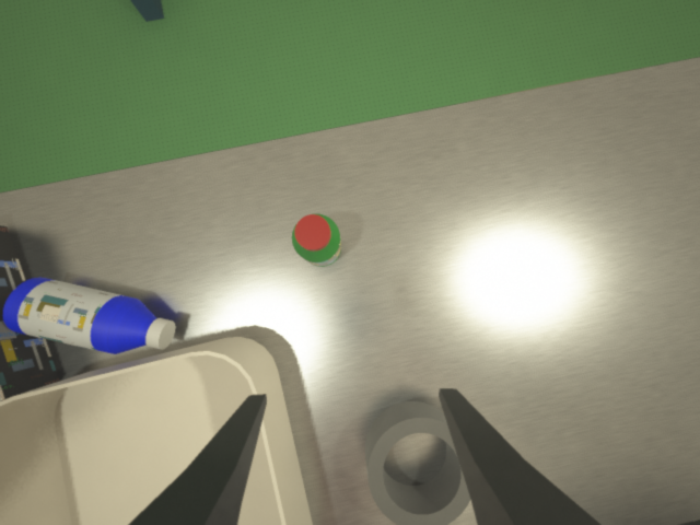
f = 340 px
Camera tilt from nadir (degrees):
4 deg
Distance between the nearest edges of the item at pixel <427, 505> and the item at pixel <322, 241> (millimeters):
173 mm
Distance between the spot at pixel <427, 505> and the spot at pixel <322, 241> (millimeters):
284 mm
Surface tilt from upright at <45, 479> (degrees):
0 deg
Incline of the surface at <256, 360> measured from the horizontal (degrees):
90 deg
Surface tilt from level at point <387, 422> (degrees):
89 deg
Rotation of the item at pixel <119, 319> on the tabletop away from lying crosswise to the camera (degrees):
13 deg
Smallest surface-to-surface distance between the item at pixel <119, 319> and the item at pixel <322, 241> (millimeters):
153 mm
